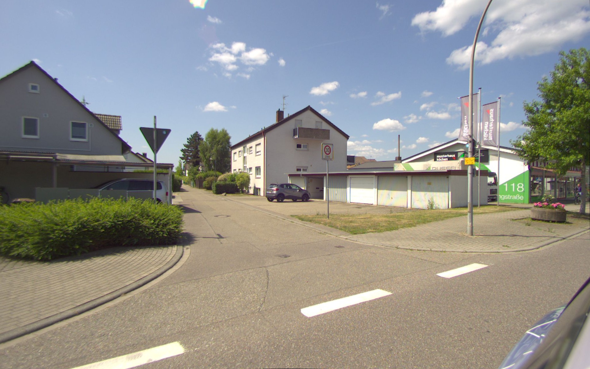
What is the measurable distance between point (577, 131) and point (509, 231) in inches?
387

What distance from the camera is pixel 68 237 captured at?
6029mm

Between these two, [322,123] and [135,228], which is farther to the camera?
[322,123]

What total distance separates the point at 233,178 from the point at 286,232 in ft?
108

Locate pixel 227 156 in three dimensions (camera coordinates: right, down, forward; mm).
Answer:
(-13329, -4830, 63986)

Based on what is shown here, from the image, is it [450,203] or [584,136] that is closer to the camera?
[584,136]

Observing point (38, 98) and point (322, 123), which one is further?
point (322, 123)

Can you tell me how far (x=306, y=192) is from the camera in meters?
26.7

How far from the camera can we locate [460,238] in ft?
27.9

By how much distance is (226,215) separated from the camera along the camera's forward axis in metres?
14.5

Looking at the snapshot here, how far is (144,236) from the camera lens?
23.8 ft

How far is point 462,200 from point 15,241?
20.8 m

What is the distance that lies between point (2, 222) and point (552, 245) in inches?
507

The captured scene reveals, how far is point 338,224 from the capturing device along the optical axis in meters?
11.0

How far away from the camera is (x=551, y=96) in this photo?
622 inches

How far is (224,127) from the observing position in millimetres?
65007

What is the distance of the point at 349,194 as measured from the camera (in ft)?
82.0

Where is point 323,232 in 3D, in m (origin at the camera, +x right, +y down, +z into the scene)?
(1.05, 1.61, 9.95)

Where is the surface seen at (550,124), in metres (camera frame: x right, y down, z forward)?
(14.54, -3.05, 17.09)

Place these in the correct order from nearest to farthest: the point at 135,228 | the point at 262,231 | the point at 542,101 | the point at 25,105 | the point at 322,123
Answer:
1. the point at 135,228
2. the point at 262,231
3. the point at 542,101
4. the point at 25,105
5. the point at 322,123

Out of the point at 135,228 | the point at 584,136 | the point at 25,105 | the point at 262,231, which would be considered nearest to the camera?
the point at 135,228

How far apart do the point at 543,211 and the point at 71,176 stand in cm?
2417

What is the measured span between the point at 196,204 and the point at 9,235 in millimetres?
15287
